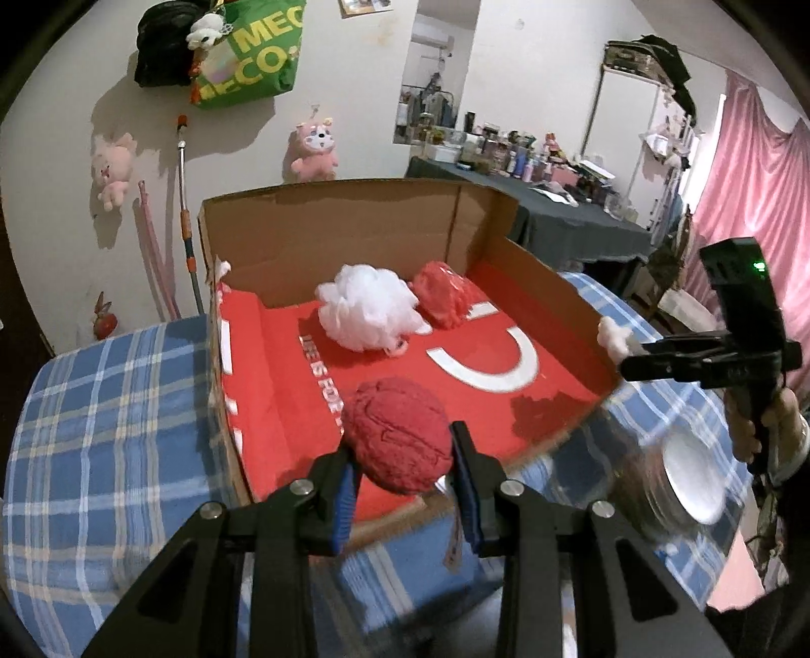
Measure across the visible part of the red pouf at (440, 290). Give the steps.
Real span ≈ 7.2 cm
Endpoints: (420, 271), (466, 316)
Span in the image = √((466 - 420)² + (316 - 271)²) = 64 px
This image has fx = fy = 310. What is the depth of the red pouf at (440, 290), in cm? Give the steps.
Depth = focal length × real span / span in the image = 310 × 7.2 / 64 = 34.9 cm
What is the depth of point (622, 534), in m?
0.052
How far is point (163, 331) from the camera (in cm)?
27.4
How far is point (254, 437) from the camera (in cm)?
18.5
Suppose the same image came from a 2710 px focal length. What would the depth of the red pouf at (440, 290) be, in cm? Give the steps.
Depth = focal length × real span / span in the image = 2710 × 7.2 / 64 = 304.9 cm
